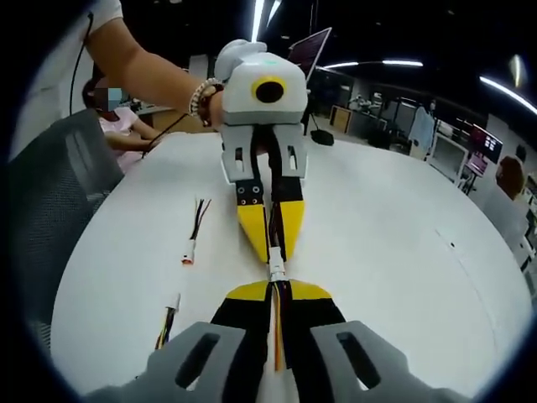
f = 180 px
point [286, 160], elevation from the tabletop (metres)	0.079
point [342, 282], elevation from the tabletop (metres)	0.000
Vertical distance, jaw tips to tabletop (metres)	0.019
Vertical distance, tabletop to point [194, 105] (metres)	0.118
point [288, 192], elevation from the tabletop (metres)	0.061
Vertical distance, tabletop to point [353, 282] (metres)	0.000
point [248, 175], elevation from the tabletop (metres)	0.069
